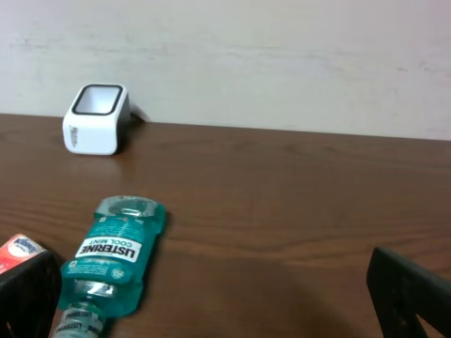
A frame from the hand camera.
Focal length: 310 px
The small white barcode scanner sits 17.1 inches from the gripper's fingertips.
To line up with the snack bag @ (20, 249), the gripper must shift left.
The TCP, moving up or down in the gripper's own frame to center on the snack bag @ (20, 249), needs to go 4.5 inches down.
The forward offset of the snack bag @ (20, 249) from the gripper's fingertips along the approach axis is 5.9 inches.
